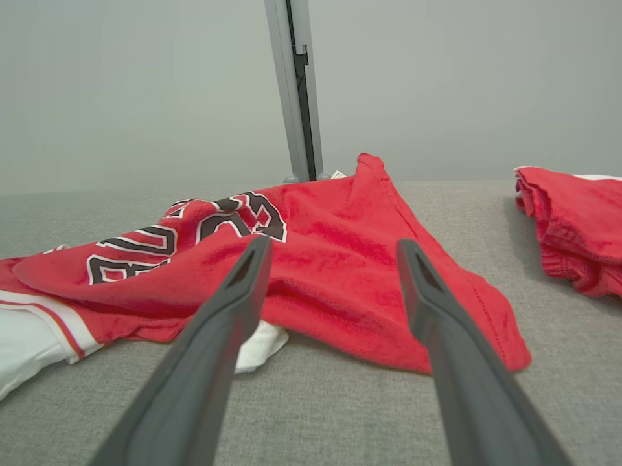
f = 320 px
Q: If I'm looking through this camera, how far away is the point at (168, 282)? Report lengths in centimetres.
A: 20.3
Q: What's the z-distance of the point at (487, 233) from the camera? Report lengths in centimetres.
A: 27.1
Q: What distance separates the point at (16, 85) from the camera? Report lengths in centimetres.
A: 70.6
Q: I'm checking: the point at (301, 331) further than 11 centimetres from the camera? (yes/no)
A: Yes.
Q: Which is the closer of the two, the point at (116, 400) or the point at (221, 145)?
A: point at (116, 400)
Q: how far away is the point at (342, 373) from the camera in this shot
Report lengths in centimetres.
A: 18.0
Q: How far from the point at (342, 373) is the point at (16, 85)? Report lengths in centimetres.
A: 93.1
